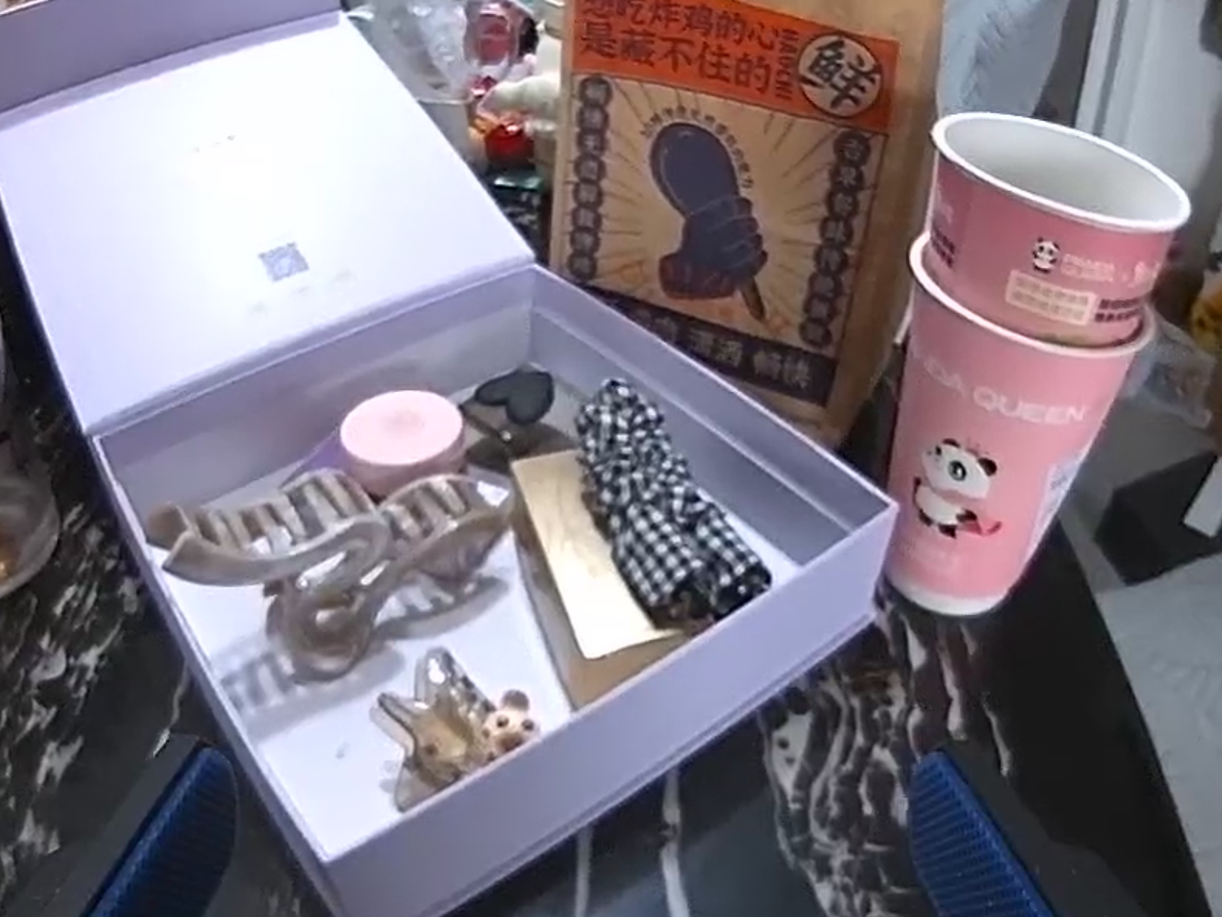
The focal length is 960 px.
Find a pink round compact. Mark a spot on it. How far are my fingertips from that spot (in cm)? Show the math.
Where the fingertips would meet: pixel (581, 743), depth ≈ 12.9 cm
Pink round compact: pixel (400, 439), depth ≈ 37.1 cm
Ahead = object depth - fingertip depth = 37.1 - 12.9 = 24.2 cm
Right of the fingertips ≈ -6.9 cm
Down from the fingertips ≈ -5.3 cm
Straight-line distance = √(ahead² + right² + down²) = √(24.2² + (-6.9)² + (-5.3)²) = 25.7 cm
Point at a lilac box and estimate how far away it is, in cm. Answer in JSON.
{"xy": [245, 230], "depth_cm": 40.7}
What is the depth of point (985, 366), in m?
0.273
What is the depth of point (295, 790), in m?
0.291
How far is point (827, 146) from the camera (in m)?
0.345
